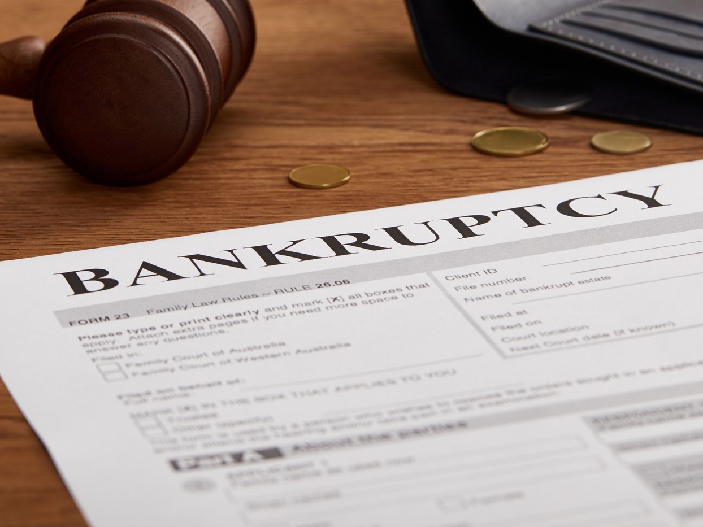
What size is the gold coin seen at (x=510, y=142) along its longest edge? 22 mm
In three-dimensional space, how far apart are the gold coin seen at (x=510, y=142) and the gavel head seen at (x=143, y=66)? 109 mm
